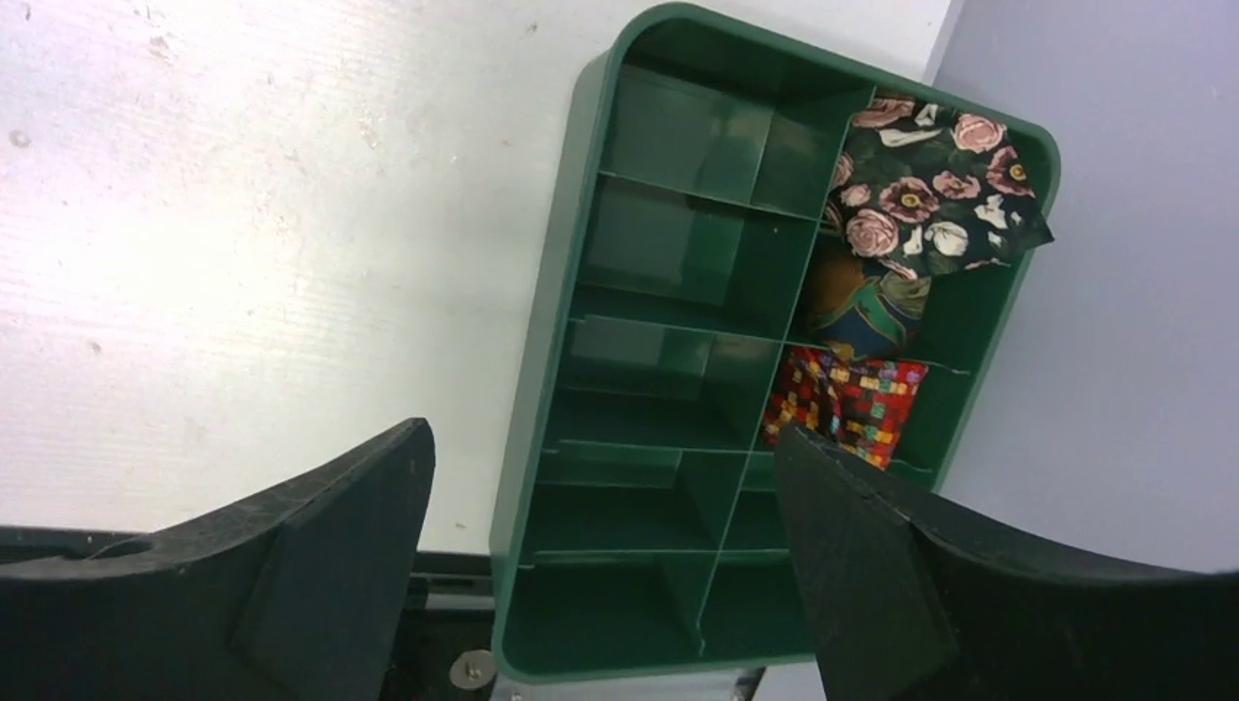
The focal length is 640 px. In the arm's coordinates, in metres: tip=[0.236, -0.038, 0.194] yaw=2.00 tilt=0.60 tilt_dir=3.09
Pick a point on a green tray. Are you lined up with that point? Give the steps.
Green tray: pixel (555, 336)
Going straight down, the gripper lands at: (492, 261)
Error right in the image ≈ 0.014 m
Error up in the image ≈ -0.017 m
Image right, in the arm's axes = (cos(yaw), sin(yaw)) = (cos(2.00), sin(2.00)) = (-0.416, 0.909)
Image up, in the arm's axes = (-sin(yaw), cos(yaw)) = (-0.909, -0.416)
Move = error right × image right + error up × image up = 0.014 × (-0.416, 0.909) + (-0.017) × (-0.909, -0.416) = (0.010, 0.020) m
New position = tip + move = (0.236, -0.038) + (0.010, 0.020) = (0.246, -0.018) m
Length of the move = √(0.010² + 0.020²) = 0.022 m
Lined up (within 0.02 m)? 0.022 ≥ 0.02, so no
